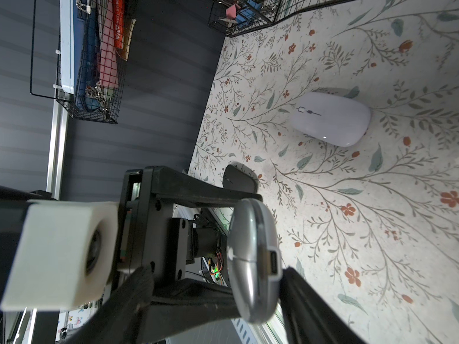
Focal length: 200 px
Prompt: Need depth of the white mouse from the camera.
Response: ~25.6 cm

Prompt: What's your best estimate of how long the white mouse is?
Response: ~10.0 cm

